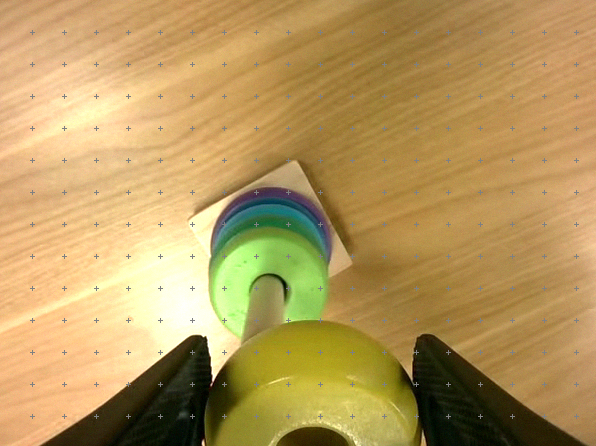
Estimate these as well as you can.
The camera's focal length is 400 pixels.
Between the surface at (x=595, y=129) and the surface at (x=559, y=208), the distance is 0.065 m.
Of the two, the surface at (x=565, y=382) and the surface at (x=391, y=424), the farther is the surface at (x=565, y=382).
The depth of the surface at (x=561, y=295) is 0.313 m.
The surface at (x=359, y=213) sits 0.290 m from the camera.
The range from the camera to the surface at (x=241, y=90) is 0.271 m.
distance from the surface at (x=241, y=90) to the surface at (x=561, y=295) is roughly 0.297 m
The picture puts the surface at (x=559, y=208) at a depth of 0.300 m.
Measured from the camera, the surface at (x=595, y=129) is 0.292 m away.
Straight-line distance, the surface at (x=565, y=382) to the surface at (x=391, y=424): 0.338 m.
